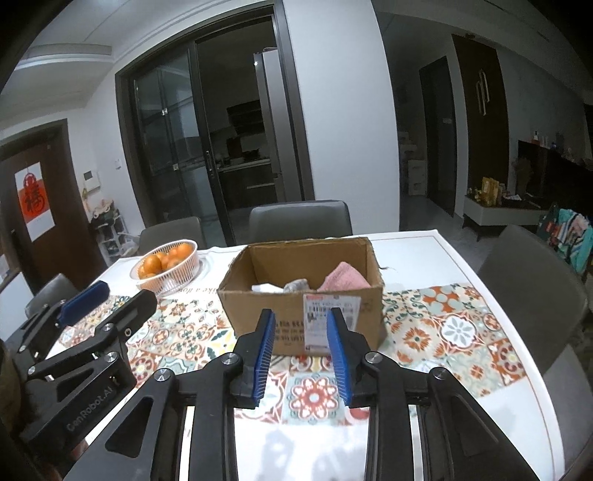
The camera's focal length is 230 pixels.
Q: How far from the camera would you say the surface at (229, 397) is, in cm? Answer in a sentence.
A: The surface at (229, 397) has a depth from the camera of 6.7 centimetres.
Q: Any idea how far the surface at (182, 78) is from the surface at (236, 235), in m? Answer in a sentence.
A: The segment joining the surface at (182, 78) and the surface at (236, 235) has a length of 1.912 metres.
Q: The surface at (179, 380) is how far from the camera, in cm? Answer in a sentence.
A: The surface at (179, 380) appears at a camera distance of 7.2 centimetres.
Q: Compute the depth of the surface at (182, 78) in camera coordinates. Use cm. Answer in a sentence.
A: The surface at (182, 78) has a depth from the camera of 121.6 centimetres.
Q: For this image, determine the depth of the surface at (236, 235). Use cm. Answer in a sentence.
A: The range from the camera to the surface at (236, 235) is 273.1 centimetres.
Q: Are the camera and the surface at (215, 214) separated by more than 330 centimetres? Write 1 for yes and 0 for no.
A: 0
